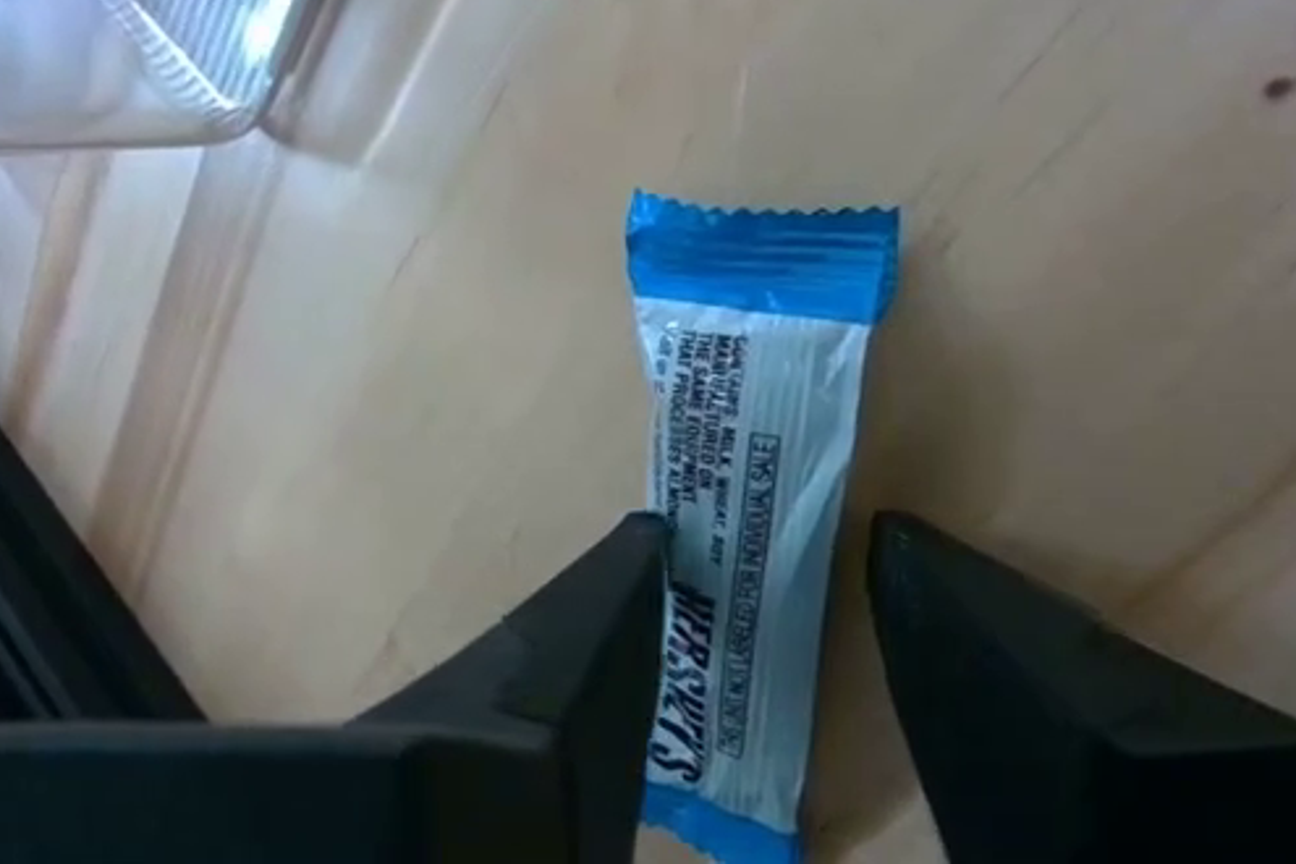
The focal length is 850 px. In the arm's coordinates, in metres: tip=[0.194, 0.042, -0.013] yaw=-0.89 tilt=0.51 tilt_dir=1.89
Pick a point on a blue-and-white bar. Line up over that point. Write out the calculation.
Blue-and-white bar: pixel (750, 469)
Spot straight below the gripper: (774, 548)
Error right in the picture ≈ 0.001 m
Error up in the picture ≈ 0.013 m
Picture right, in the arm's axes = (cos(yaw), sin(yaw)) = (cos(-0.89), sin(-0.89)) = (0.629, -0.777)
Picture up, in the arm's axes = (-sin(yaw), cos(yaw)) = (0.777, 0.629)
Move = error right × picture right + error up × picture up = 0.001 × (0.629, -0.777) + 0.013 × (0.777, 0.629) = (0.011, 0.007) m
Target = tip + move = (0.194, 0.042) + (0.011, 0.007) = (0.205, 0.049) m
Distance to move = √(0.011² + 0.007²) = 0.013 m
Already lined up (within 0.02 m)? 0.013 < 0.02, so yes
